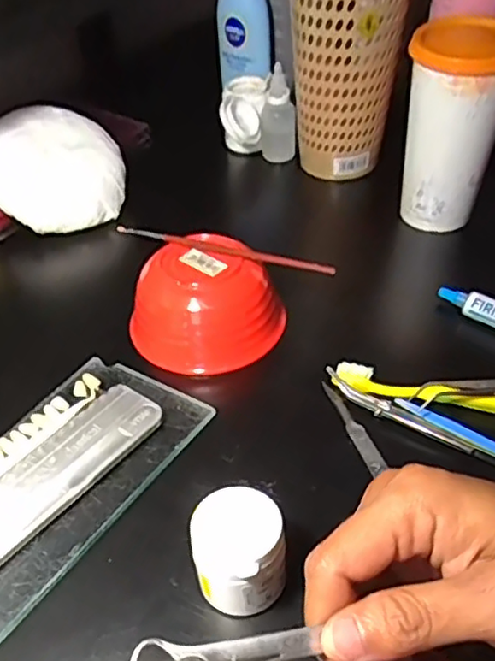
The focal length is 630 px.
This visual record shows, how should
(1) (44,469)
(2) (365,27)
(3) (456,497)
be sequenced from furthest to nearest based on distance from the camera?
1. (2) (365,27)
2. (1) (44,469)
3. (3) (456,497)

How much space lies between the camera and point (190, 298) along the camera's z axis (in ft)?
1.411

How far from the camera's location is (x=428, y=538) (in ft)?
0.693

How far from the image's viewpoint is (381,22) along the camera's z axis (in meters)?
0.546

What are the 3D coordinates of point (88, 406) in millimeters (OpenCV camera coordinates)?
(-101, 52, 403)

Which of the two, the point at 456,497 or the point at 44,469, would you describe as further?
the point at 44,469

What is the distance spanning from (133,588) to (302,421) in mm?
149

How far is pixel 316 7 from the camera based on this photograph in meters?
0.541

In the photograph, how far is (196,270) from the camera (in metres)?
0.441

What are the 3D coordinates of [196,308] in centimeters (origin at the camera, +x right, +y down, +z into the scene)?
(-3.4, -0.9, 43.7)

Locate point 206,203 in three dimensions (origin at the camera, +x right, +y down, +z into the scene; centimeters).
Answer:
(-5.4, -15.0, 90.1)

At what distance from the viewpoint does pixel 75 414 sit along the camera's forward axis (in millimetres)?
399

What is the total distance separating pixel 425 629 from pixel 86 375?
0.289 meters

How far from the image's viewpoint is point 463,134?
50.6cm

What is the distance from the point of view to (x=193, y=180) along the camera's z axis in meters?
0.883

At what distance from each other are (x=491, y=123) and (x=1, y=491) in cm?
42.0

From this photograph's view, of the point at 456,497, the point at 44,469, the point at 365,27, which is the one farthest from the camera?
the point at 365,27

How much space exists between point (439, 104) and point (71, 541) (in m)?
0.385

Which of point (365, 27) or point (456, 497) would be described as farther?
point (365, 27)

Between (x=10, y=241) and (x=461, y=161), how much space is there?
36.9 cm

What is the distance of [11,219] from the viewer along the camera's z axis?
566mm

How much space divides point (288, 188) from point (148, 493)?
398mm
